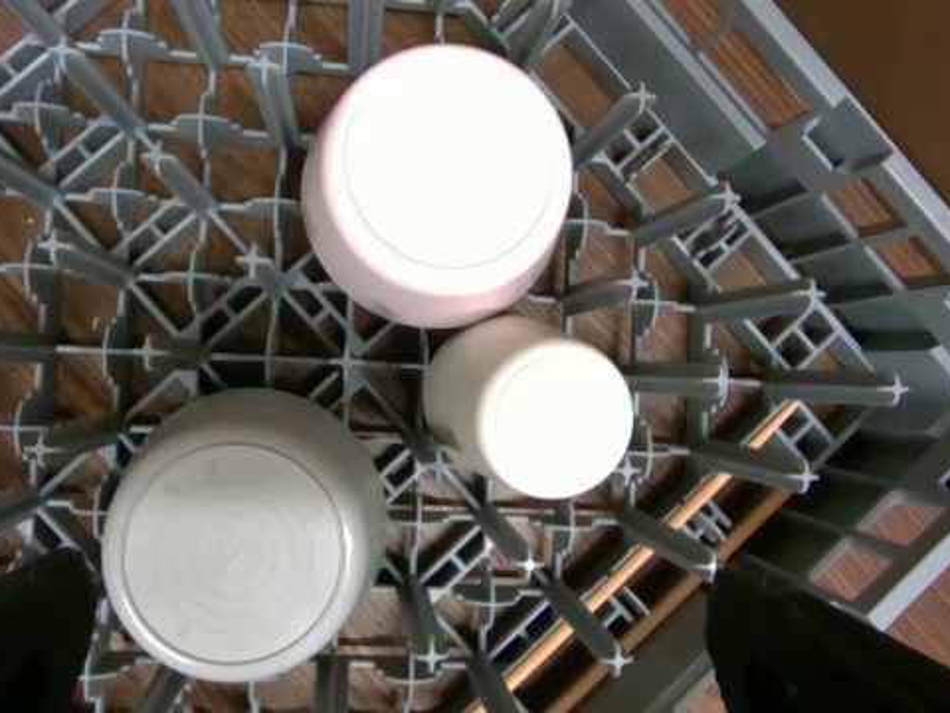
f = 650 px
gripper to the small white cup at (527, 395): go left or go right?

Right.

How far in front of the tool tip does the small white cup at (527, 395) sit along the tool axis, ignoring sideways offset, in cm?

12.4 centimeters.

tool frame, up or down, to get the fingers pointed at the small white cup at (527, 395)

Down.

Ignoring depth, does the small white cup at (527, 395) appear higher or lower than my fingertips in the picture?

Higher.

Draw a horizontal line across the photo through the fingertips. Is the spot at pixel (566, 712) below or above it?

Below.

